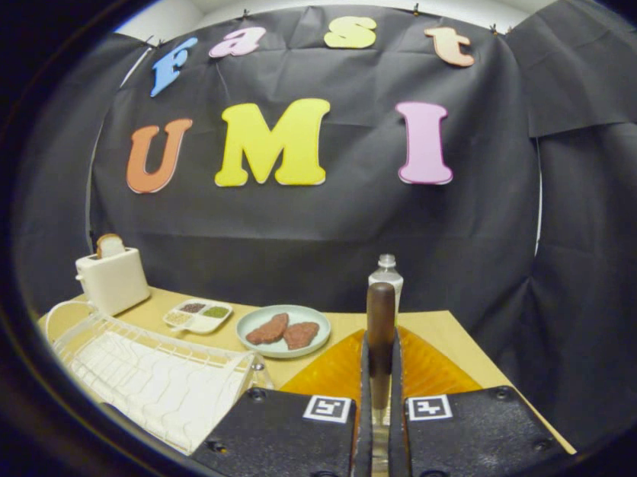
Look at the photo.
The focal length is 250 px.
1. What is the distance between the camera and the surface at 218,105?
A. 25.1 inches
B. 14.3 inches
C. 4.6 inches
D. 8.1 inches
A.
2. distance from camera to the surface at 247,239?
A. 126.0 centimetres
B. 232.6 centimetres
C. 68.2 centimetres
C.
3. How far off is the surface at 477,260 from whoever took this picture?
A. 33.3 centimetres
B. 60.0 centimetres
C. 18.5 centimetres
B.
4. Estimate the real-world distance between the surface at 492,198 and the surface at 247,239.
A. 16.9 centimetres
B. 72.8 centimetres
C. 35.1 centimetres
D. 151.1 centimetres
B.
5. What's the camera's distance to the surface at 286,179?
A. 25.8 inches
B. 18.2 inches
A.
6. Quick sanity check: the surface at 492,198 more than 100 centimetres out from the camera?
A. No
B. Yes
A.
